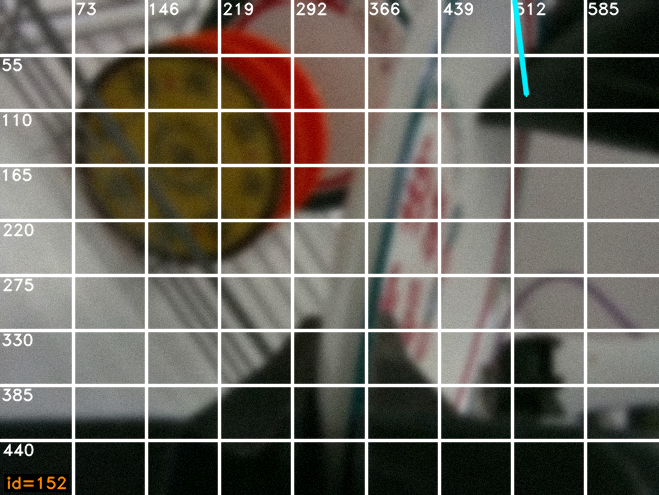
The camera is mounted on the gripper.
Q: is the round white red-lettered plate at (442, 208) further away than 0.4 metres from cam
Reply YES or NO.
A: NO
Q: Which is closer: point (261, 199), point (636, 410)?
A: point (261, 199)
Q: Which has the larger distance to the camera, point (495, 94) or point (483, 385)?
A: point (483, 385)
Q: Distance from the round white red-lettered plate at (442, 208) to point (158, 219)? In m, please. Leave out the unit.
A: 0.270
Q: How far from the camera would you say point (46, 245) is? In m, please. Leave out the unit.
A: 0.363
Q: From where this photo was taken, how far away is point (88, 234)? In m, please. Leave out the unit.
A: 0.386
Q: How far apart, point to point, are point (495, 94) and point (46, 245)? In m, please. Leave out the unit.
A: 0.306
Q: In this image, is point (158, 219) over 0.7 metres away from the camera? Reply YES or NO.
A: NO
